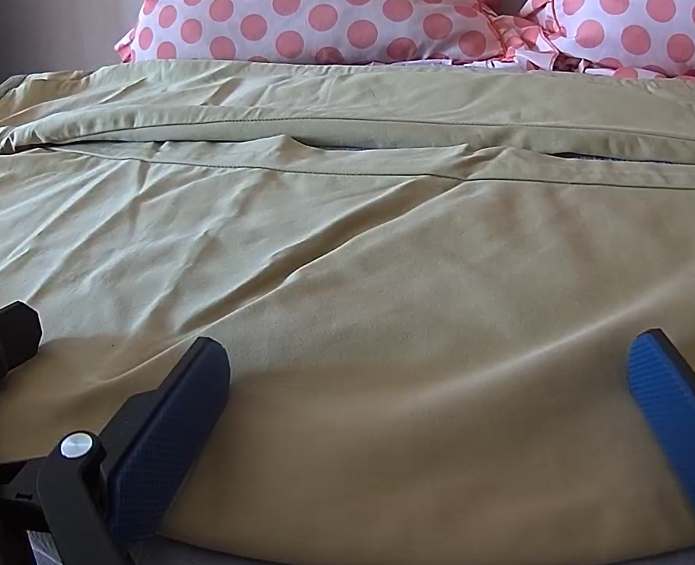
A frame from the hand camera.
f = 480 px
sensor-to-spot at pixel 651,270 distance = 135 mm
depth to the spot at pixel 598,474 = 86 mm
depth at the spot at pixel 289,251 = 165 mm
